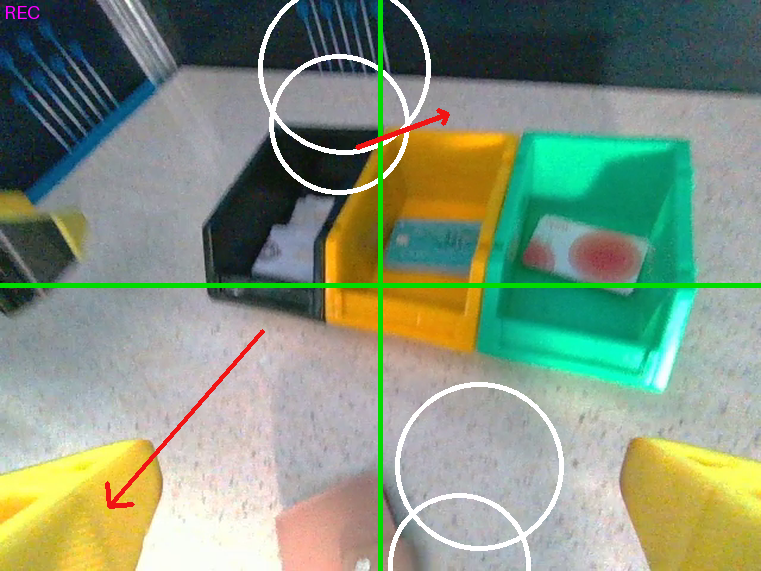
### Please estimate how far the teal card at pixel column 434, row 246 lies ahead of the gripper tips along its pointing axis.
32.1 cm

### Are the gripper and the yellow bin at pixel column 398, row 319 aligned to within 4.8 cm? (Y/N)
N

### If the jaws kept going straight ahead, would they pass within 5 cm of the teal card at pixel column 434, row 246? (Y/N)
N

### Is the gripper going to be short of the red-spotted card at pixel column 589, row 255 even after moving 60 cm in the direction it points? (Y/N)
N

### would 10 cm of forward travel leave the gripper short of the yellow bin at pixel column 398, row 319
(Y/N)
Y

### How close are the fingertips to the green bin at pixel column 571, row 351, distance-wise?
24.6 cm

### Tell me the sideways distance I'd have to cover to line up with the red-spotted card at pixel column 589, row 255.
right: 16.4 cm

